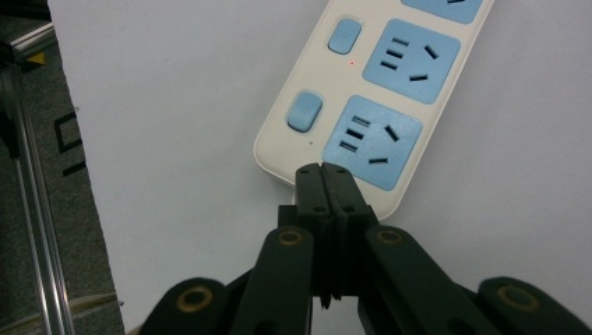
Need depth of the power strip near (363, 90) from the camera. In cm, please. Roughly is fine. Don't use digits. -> Fourteen centimetres
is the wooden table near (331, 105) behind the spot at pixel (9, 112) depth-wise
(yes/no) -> Wooden table not visible
